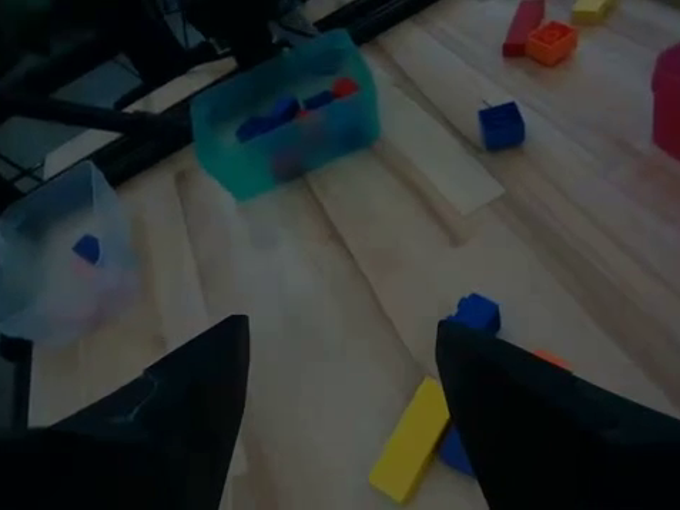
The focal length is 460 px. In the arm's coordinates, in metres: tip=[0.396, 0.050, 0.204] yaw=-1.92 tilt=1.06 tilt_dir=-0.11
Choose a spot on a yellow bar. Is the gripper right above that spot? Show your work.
Yellow bar: at (409, 439)
Going straight down, the gripper lands at: (468, 495)
Offset right in the image ≈ -0.026 m
Offset up in the image ≈ 0.030 m
Image right, in the arm's axes = (cos(yaw), sin(yaw)) = (cos(-1.92), sin(-1.92)) = (-0.342, -0.940)
Image up, in the arm's axes = (-sin(yaw), cos(yaw)) = (0.940, -0.342)
Move = offset right * image right + offset up * image up = -0.026 * (-0.342, -0.940) + 0.030 * (0.940, -0.342) = (0.037, 0.014) m
New position = tip + move = (0.396, 0.050) + (0.037, 0.014) = (0.433, 0.064) m
Length of the move = sqrt(0.037^2 + 0.014^2) = 0.040 m
Lined up (within 0.02 m)? 0.040 >= 0.02, so no
